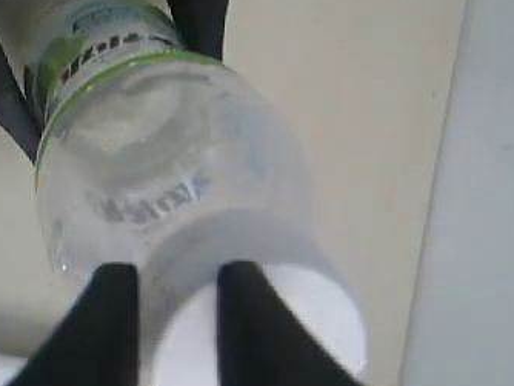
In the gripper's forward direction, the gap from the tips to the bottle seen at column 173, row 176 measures 36 mm.
